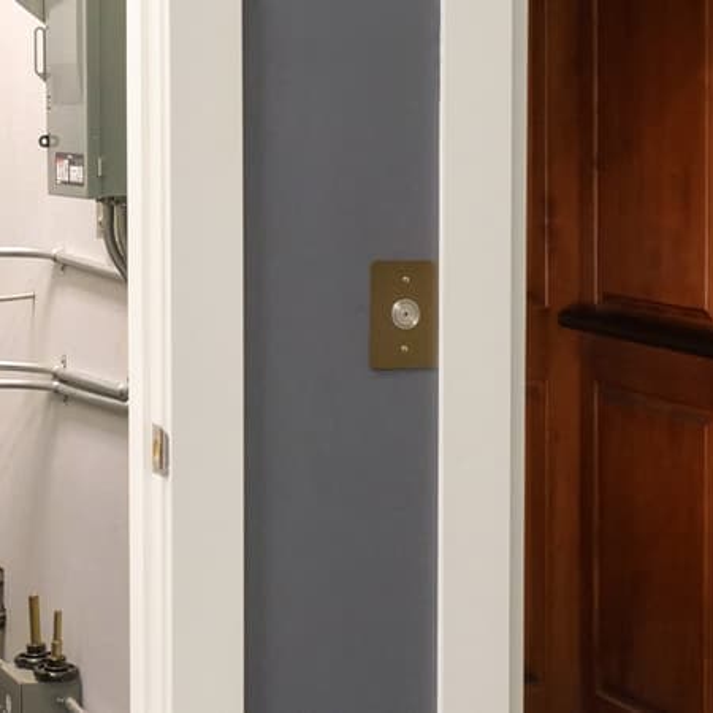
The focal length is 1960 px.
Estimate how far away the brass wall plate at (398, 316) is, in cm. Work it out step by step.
Endpoints: (403, 260), (402, 370)
Actual size ≈ 11.8 cm
Apparent size = √((403 - 402)² + (370 - 260)²) = 110 px
Depth = focal length · actual size / apparent size = 1960 · 11.8 / 110 = 210.3 cm
